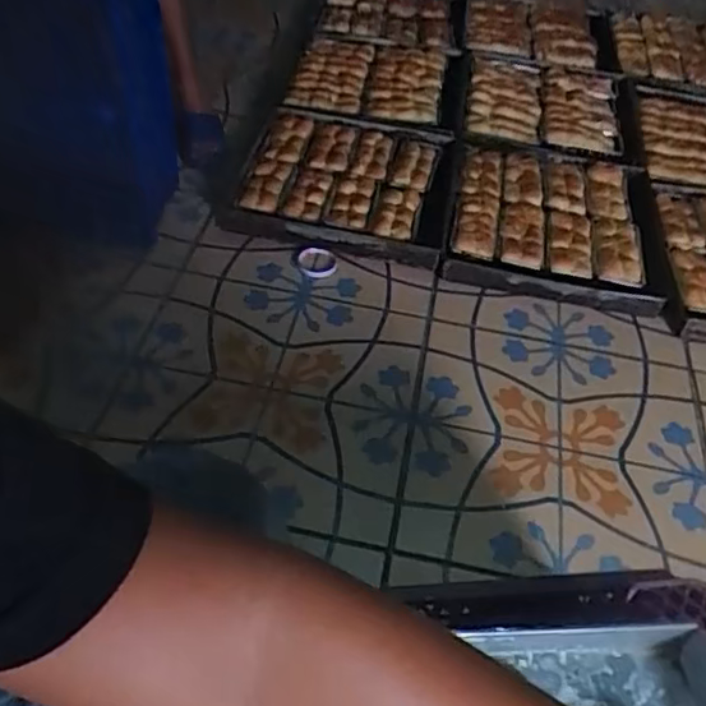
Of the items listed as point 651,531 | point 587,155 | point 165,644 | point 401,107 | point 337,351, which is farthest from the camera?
point 401,107

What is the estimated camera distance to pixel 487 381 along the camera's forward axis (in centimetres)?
129.6

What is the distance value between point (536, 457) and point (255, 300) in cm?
60.3

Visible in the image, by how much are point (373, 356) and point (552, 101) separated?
3.098 feet

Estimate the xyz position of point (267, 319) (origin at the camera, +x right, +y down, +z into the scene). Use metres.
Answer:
(-0.163, -0.063, 1.369)

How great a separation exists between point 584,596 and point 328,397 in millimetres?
588

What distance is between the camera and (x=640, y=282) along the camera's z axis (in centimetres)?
143.1

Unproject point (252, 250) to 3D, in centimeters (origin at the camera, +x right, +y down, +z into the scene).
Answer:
(-21.1, -21.4, 150.1)

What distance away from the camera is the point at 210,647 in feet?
0.86

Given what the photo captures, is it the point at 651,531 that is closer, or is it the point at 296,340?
the point at 651,531

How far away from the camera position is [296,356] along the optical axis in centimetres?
132.1

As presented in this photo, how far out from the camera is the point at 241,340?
4.362ft

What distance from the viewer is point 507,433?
1.22 metres

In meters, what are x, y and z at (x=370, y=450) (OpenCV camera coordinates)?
(0.029, 0.159, 1.176)

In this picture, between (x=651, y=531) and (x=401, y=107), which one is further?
(x=401, y=107)

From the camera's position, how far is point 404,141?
5.817 ft

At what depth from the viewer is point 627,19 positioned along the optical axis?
2091 millimetres

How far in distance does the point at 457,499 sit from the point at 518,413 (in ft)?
0.71

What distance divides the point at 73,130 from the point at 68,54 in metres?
0.15

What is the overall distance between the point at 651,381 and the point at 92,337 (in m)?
1.04

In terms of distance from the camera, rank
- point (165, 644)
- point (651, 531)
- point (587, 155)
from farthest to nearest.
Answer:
point (587, 155)
point (651, 531)
point (165, 644)

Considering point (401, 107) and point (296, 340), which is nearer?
point (296, 340)

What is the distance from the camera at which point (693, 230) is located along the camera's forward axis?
154.1cm
